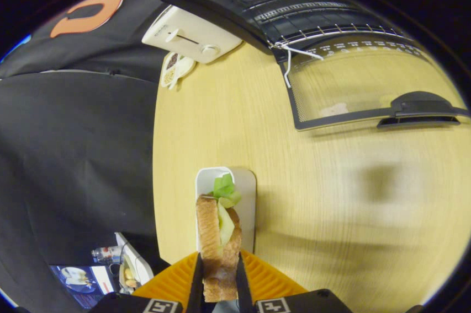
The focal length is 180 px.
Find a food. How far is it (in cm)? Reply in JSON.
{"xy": [223, 249], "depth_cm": 12.4}
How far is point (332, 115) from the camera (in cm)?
15.6
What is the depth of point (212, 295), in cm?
11.0
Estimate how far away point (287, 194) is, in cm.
20.8
